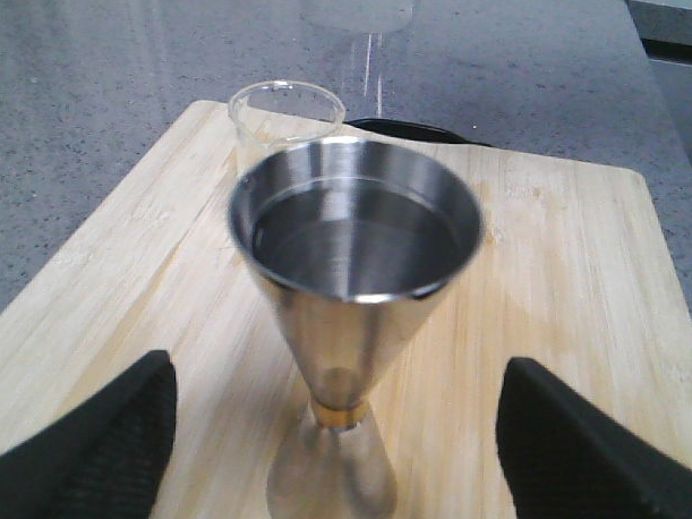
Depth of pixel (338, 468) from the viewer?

17.0 centimetres

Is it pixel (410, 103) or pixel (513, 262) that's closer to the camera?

pixel (513, 262)

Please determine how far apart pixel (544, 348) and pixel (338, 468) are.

10.6 centimetres

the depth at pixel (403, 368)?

21.7 centimetres

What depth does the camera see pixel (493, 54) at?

48.7 centimetres

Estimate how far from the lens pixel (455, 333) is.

23.2 centimetres

